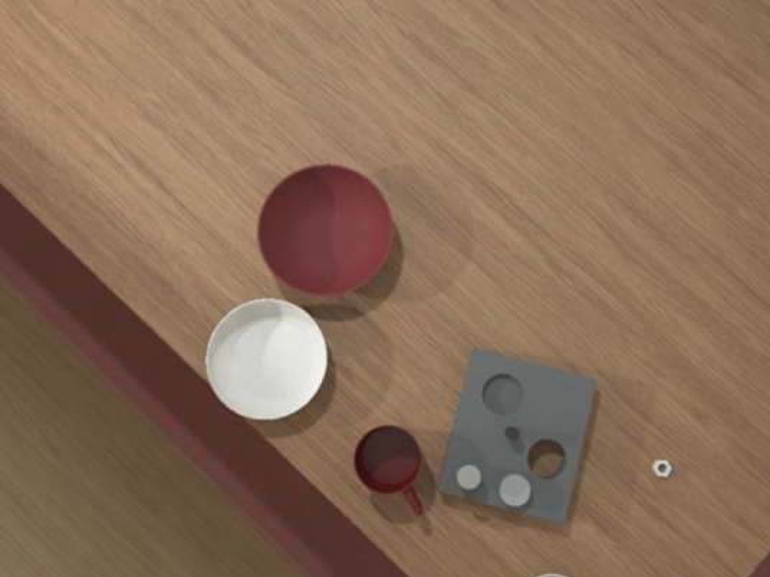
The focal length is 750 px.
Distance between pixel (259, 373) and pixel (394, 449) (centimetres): 20.3
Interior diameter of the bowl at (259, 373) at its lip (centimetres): 15.0
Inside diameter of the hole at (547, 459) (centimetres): 5.0
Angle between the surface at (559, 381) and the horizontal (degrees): 0
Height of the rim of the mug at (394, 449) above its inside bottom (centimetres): 6.9
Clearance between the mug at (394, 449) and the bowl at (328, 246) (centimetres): 17.2
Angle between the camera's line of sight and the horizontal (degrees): 81
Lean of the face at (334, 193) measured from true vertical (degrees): 52
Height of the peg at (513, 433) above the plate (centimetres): 3.2
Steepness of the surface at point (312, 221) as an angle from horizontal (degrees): 3
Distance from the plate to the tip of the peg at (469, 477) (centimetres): 4.3
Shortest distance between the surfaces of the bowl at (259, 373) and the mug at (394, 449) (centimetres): 8.2
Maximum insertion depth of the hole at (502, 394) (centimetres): 1.1
